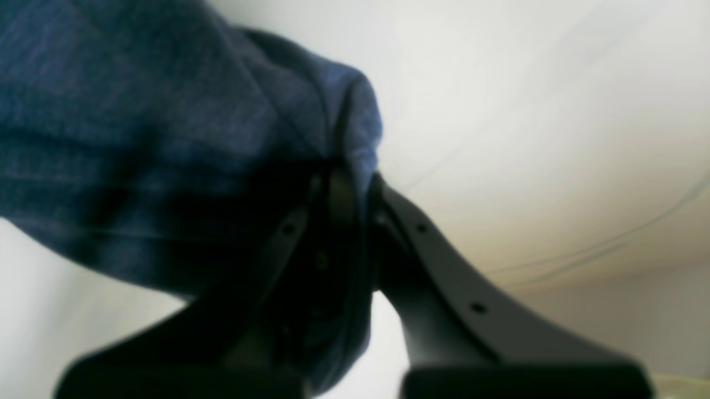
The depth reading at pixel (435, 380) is 0.039 m.
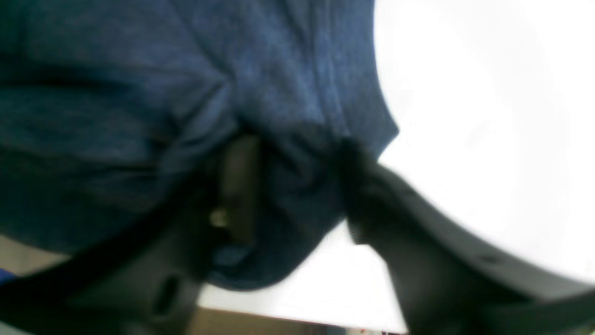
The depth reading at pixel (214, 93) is 0.098 m.
